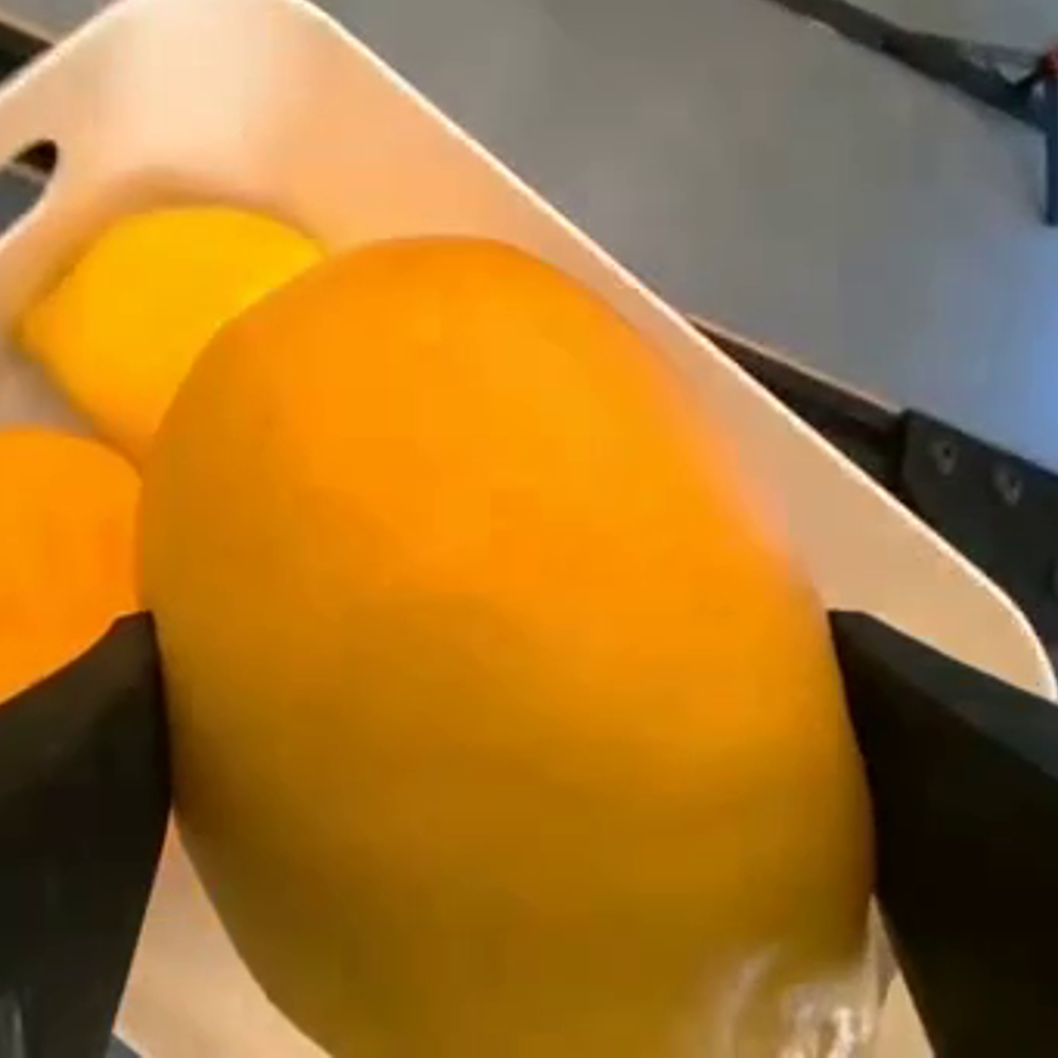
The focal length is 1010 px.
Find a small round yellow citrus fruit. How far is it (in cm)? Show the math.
Position in the image: (181, 265)
Edges: (72, 398), (240, 210)
Span in pixels = sqrt((240 - 72)^2 + (398 - 210)^2) = 252 px
Real span: about 4.7 cm
Distance = focal length * real span / span in pixels = 1010 * 4.7 / 252 = 18.8 cm
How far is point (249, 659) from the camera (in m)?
0.092
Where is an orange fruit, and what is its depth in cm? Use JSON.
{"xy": [525, 820], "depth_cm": 8.2}
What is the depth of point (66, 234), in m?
0.185
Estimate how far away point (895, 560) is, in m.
0.163
